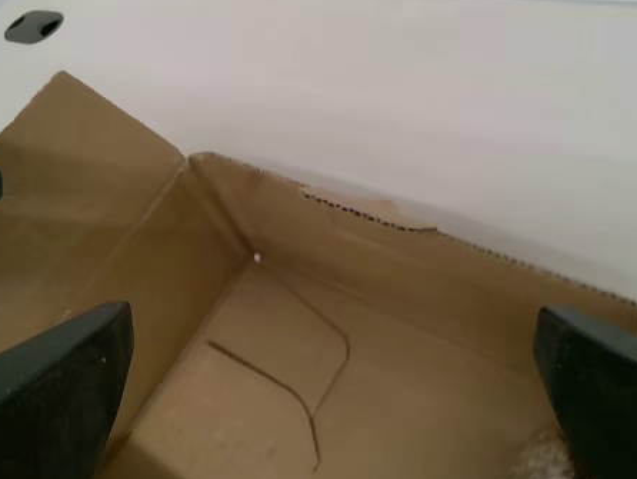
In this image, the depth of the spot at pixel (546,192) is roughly 357 mm.
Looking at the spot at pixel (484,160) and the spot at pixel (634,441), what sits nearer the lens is the spot at pixel (634,441).
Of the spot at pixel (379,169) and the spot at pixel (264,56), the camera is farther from the spot at pixel (264,56).
